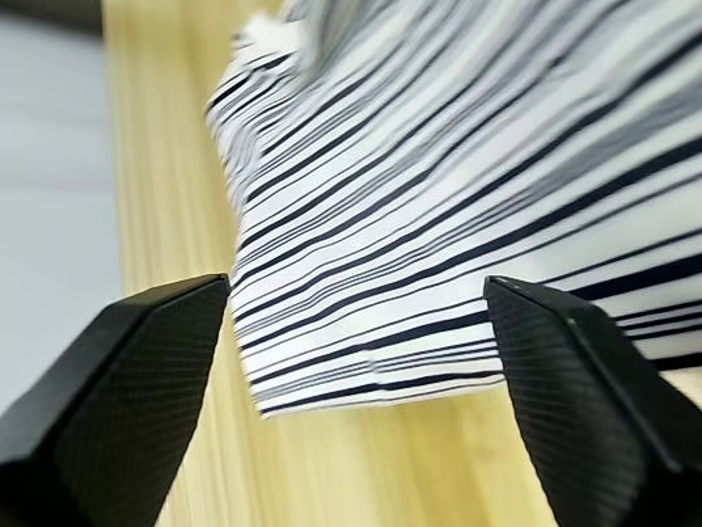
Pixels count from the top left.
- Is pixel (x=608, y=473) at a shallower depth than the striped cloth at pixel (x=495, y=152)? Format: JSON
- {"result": true}
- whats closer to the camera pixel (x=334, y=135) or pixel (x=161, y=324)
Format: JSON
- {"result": "pixel (x=161, y=324)"}
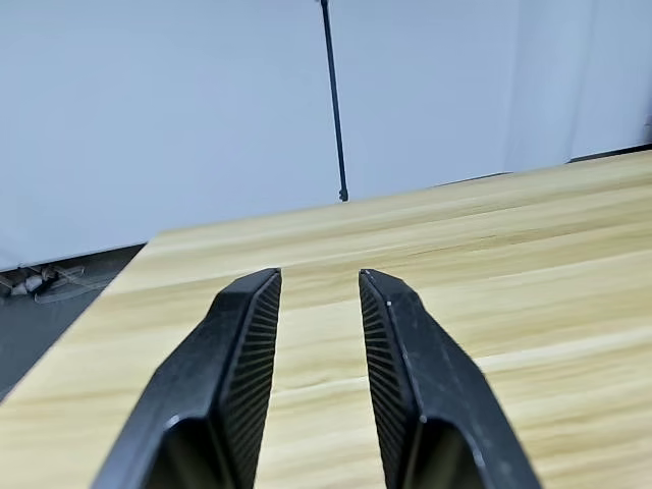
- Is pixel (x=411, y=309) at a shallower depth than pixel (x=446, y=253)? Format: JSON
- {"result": true}
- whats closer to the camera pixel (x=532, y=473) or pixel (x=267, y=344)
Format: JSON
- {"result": "pixel (x=532, y=473)"}
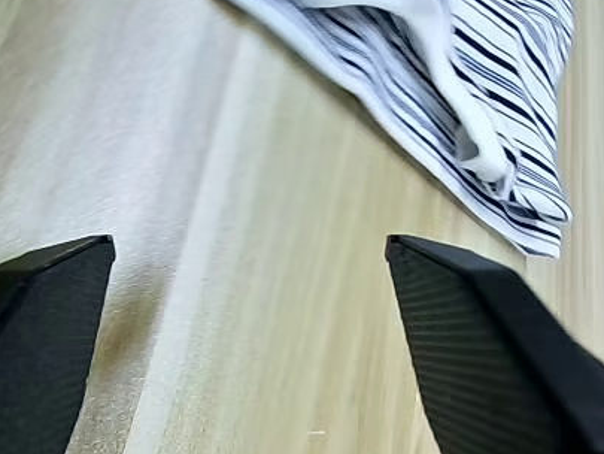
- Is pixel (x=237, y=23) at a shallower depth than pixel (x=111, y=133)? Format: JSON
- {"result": false}
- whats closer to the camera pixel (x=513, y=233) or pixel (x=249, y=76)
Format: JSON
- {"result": "pixel (x=249, y=76)"}
